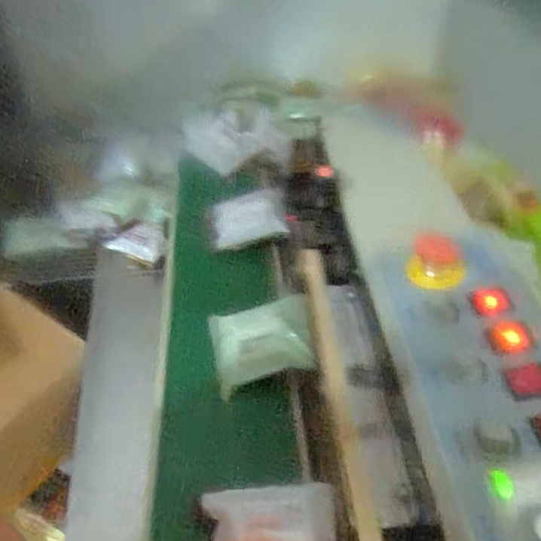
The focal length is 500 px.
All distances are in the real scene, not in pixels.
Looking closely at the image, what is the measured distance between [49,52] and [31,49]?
0.123 feet

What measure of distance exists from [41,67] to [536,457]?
44.74 inches

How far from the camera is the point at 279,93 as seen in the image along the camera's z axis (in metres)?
1.306

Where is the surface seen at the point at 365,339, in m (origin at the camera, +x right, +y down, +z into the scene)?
(0.094, 0.068, 0.499)

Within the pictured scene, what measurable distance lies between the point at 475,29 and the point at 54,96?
87.8 centimetres

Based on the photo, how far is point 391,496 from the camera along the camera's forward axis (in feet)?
1.250

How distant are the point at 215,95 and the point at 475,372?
106.6 centimetres

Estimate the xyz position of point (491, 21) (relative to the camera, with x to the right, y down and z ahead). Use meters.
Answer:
(0.255, -0.287, 0.581)

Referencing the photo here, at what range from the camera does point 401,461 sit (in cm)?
39.3

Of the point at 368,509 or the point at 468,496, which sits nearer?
the point at 468,496

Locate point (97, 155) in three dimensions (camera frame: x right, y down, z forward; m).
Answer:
(-0.373, -0.248, 1.085)

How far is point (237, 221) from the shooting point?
740mm

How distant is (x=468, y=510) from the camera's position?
0.307 meters

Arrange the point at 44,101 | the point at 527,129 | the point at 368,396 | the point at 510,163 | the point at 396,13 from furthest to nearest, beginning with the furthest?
1. the point at 44,101
2. the point at 510,163
3. the point at 527,129
4. the point at 396,13
5. the point at 368,396

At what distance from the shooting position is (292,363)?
1.719ft

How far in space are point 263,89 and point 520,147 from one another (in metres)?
0.667

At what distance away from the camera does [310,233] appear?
0.670m

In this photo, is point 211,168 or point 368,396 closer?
point 368,396

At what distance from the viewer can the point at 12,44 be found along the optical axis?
1.073 metres

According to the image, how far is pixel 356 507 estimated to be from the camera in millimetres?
380

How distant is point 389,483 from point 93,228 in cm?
75.2

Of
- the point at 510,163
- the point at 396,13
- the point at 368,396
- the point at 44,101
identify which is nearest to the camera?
the point at 368,396

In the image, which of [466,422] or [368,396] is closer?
[466,422]
